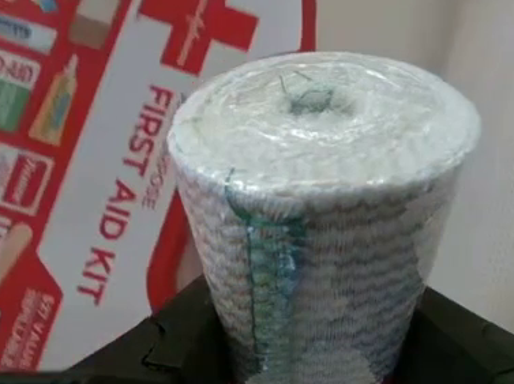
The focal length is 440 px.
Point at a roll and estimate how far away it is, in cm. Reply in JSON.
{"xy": [325, 138], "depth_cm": 6.3}
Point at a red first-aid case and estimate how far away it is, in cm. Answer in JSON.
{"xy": [12, 238], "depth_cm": 17.9}
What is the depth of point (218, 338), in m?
0.080
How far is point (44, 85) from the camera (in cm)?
18.6
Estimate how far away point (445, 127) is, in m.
0.064
